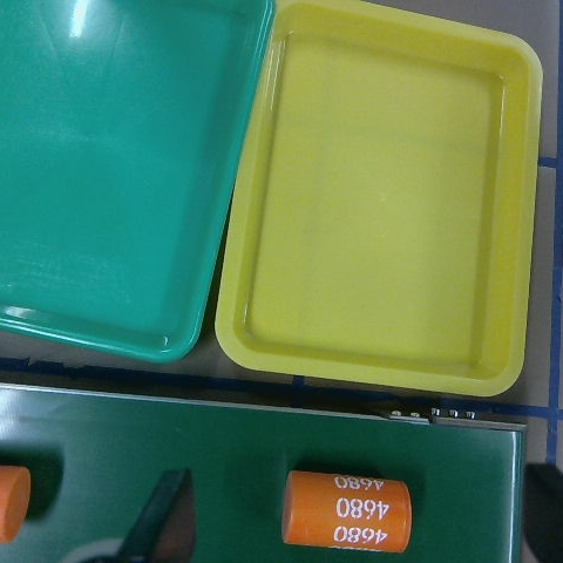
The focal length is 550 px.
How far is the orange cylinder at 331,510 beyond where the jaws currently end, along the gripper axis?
around 183 mm
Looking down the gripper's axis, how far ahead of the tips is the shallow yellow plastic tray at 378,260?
around 328 mm
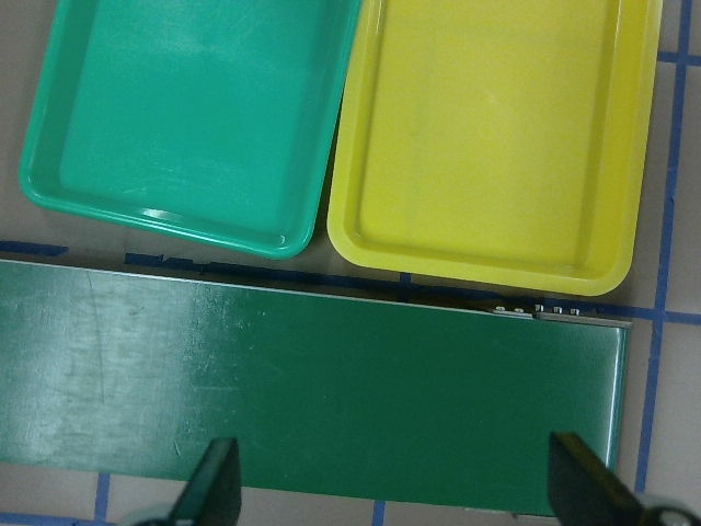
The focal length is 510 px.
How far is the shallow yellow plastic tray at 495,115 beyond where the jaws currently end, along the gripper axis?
around 316 mm
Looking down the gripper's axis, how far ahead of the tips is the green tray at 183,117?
around 304 mm
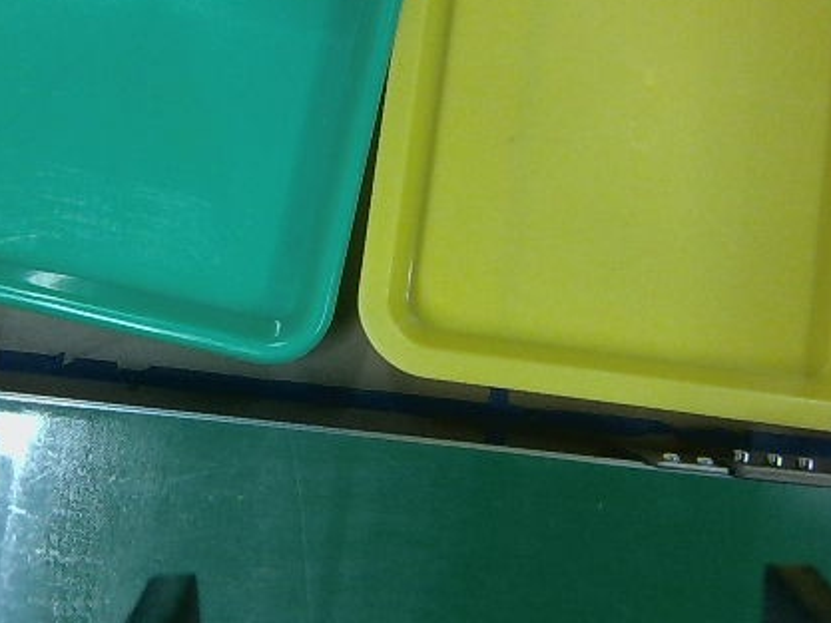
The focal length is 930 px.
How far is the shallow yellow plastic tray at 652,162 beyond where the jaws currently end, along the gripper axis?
around 318 mm
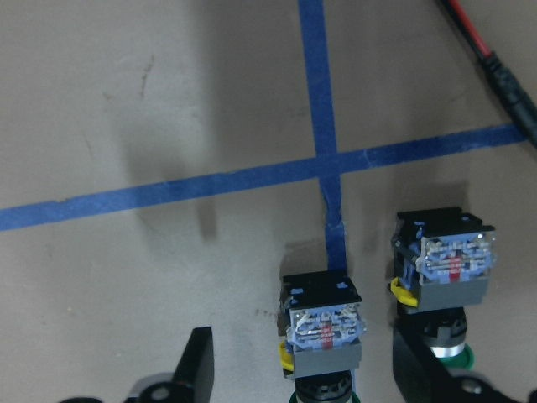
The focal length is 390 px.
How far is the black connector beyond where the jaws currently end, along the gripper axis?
around 23 mm
